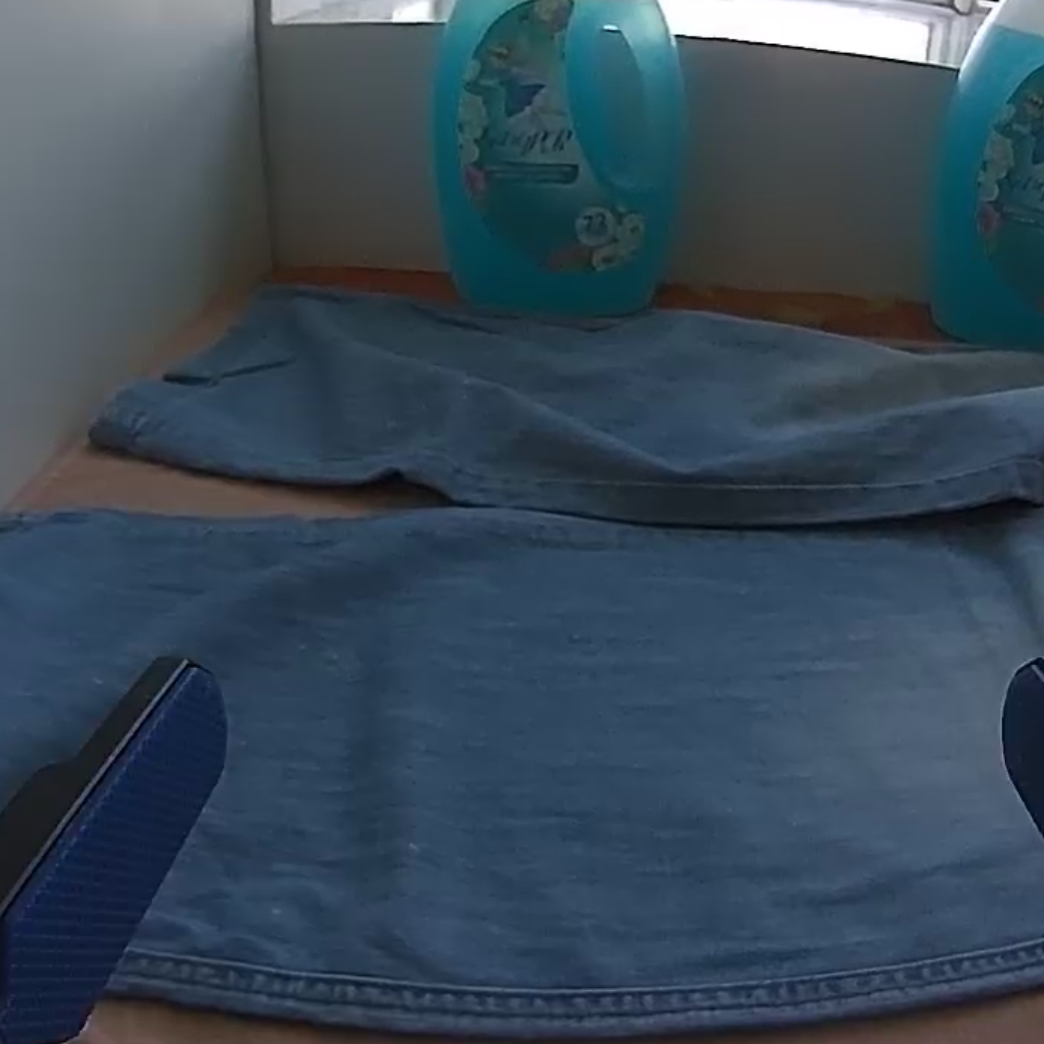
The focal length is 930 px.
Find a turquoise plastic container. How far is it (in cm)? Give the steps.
Location: (554, 69)
Edges: (432, 103), (683, 103)
Apparent size = 683 - 432 = 251 px
Physical size: about 16.3 cm
Distance from the camera = focal length * physical size / apparent size = 930 * 16.3 / 251 = 60.4 cm
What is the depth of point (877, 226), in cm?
64.0
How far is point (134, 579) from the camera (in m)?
0.327
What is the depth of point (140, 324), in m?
0.546
